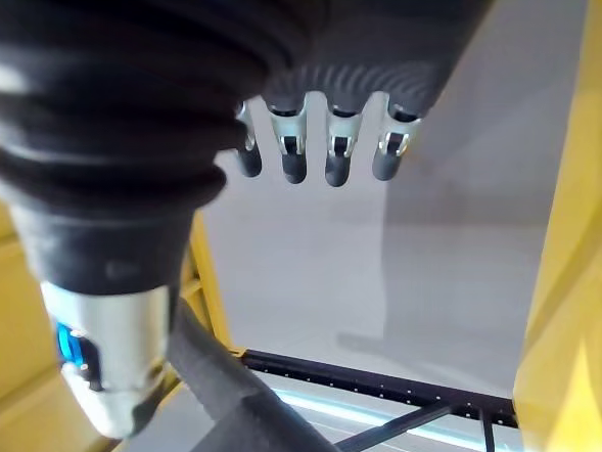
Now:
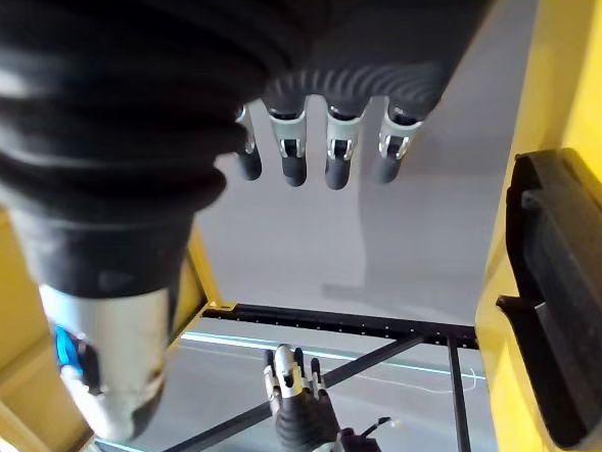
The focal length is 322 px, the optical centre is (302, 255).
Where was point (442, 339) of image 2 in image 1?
[473, 411]
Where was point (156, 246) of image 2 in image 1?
on the gripper
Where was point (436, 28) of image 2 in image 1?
on the gripper
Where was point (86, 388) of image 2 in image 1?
on the gripper
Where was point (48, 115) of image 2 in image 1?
on the gripper
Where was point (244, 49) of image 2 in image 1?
on the gripper
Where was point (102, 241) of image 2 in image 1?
on the gripper
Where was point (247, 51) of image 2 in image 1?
on the gripper
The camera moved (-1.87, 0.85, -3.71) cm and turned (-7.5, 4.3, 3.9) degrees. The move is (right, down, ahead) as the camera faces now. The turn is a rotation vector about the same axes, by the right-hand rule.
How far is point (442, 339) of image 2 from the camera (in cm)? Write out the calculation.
Same point in image 1: (473, 411)
Lens distortion: small
Corrected for the turn = (473, 411) rotated by (7.5, -4.3, -3.9) degrees = (444, 347)
Parallax in y = 347 - 339 = 8 px, too small to triangulate
Estimated depth ~ 69.2 cm
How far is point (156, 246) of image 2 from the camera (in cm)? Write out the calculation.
Same point in image 1: it moves with the camera, so can't triangulate
Estimated depth ~ 6.6 cm
